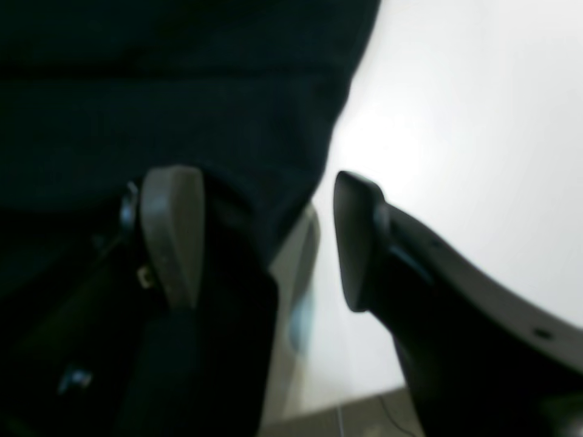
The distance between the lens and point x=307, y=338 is 11.6 cm.
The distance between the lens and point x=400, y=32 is 12.9 cm.
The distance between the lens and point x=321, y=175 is 10.9 cm.
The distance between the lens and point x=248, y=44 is 10.9 cm.
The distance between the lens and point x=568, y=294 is 14.2 cm.
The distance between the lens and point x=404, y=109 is 12.8 cm.
